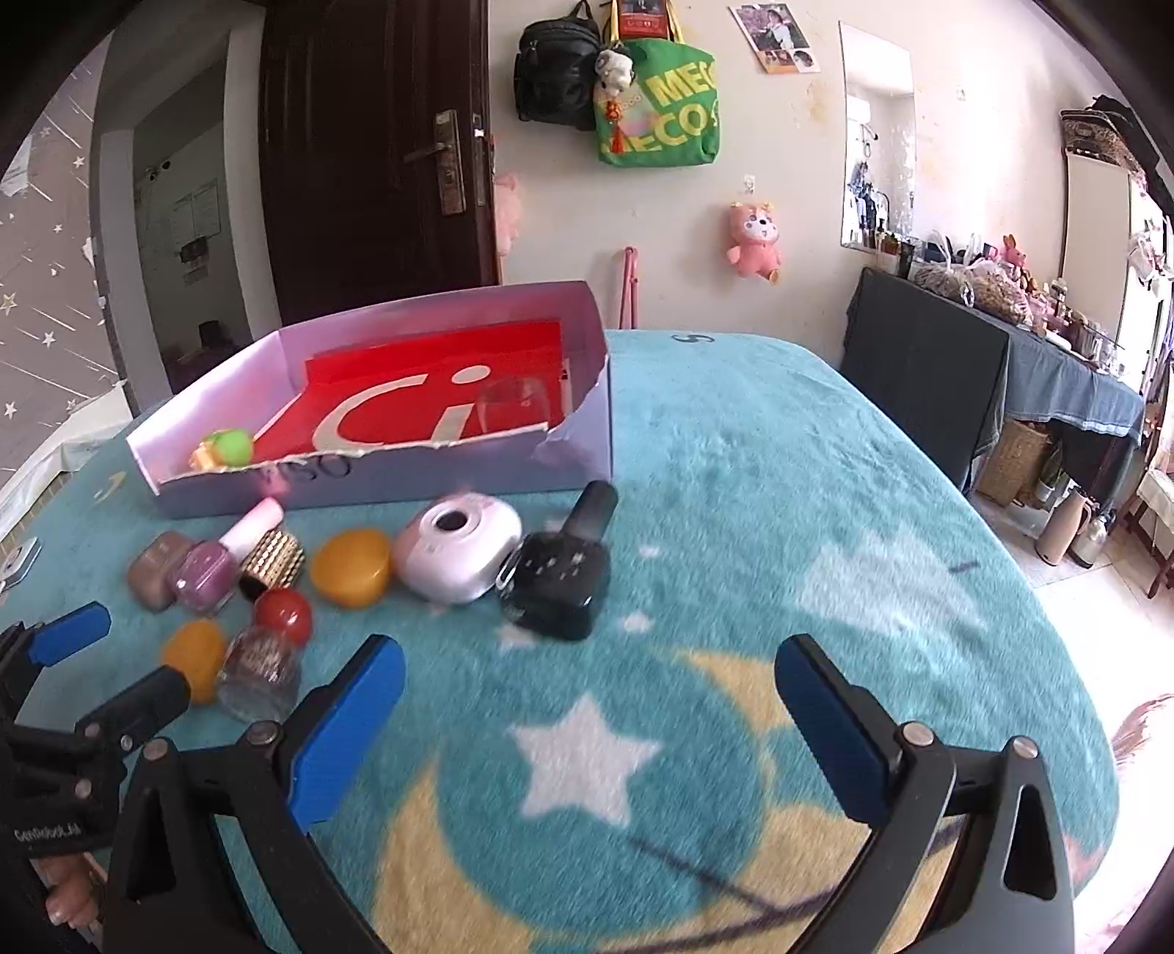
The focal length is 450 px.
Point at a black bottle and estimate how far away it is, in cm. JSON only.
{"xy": [552, 588], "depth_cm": 14.4}
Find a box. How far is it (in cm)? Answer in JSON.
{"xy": [246, 392], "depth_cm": 30.3}
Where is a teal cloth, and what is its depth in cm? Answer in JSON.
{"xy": [776, 508], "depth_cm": 20.2}
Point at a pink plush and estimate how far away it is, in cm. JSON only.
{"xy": [752, 223], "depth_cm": 98.1}
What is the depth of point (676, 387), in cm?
31.8
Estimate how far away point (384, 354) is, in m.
0.358
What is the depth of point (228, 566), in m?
0.159
